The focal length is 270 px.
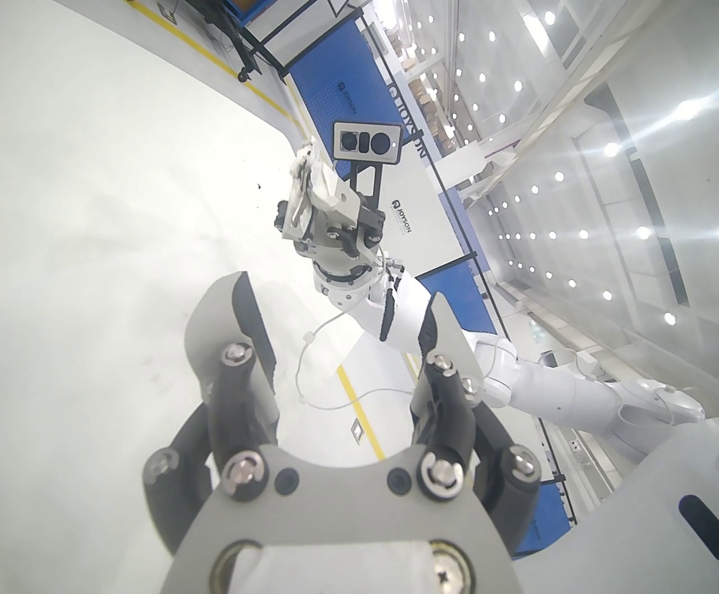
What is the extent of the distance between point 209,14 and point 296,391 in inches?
111.99

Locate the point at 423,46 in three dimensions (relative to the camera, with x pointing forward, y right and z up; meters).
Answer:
(4.744, 1.394, 4.649)

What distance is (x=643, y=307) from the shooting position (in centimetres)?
380.9

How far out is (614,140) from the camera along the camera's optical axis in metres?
3.105

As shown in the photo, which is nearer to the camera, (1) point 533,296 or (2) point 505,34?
(2) point 505,34

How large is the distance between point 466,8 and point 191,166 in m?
6.227

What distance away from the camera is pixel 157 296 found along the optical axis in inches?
10.51

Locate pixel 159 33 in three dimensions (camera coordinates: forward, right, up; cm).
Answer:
(144.4, -113.8, 157.2)

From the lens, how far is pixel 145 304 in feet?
0.835

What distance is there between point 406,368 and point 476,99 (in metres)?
5.300

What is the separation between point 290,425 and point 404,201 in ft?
10.102

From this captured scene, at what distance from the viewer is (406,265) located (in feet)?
10.628

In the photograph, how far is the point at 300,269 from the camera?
558 mm

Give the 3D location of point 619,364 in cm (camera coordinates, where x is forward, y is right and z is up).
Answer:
(429.6, 463.6, -116.0)

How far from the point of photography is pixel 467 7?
399.5cm

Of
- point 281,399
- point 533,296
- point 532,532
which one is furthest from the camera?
point 533,296

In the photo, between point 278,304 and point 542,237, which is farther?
point 542,237

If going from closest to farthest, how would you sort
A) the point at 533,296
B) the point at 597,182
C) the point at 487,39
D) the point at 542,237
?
1. the point at 597,182
2. the point at 487,39
3. the point at 542,237
4. the point at 533,296

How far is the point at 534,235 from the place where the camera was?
563.6 cm

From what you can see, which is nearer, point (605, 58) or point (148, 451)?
point (148, 451)

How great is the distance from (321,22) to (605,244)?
5.051 m

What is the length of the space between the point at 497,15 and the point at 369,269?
5.731 metres

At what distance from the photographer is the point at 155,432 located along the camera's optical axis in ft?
0.734
